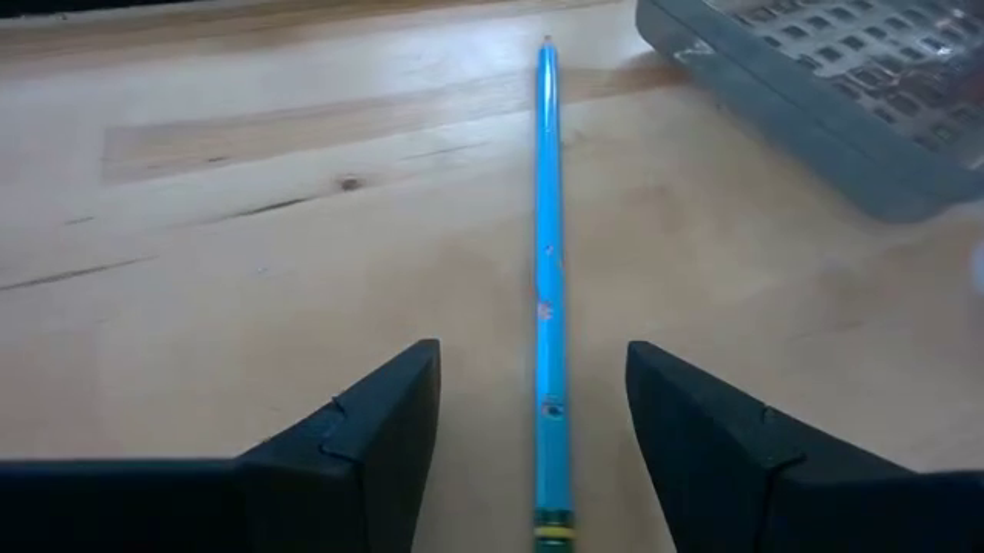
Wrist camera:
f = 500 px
(1) How long is a straight line from the fingertips to the blue pencil?
Solution: Approx. 1.1 inches.
